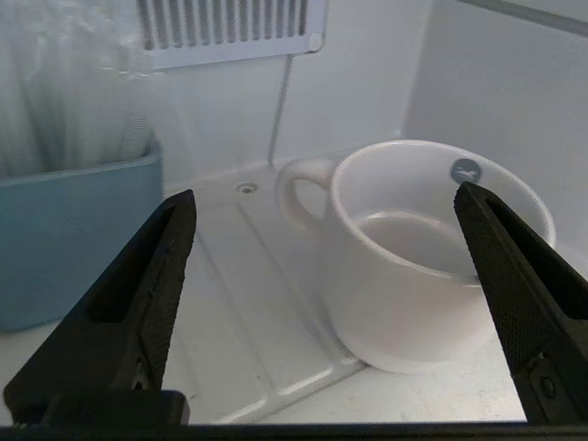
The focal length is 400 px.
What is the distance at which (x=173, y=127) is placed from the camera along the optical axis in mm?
232

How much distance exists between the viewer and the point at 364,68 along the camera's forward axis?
0.890ft

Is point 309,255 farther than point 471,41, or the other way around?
point 471,41

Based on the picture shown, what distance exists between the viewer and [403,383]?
0.501 ft

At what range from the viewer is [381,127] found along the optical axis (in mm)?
305

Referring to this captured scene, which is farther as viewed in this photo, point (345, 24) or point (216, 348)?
point (345, 24)

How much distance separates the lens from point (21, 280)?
0.159m

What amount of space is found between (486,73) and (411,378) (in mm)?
187

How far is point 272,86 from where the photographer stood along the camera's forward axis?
0.250 m

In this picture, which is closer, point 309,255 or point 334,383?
point 334,383

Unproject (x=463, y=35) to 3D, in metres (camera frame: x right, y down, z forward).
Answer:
(0.106, -0.115, 0.245)

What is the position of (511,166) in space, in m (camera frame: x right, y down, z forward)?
(0.132, -0.033, 0.239)

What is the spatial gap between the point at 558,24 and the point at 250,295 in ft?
0.659

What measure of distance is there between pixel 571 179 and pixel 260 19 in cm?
19.1

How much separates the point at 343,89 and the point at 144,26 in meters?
0.135

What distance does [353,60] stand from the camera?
0.265m

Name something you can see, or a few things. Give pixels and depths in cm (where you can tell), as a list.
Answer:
- vent grille (231, 25): 21.4 cm
- squat white cup (403, 294)

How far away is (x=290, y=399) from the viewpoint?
14.4 centimetres
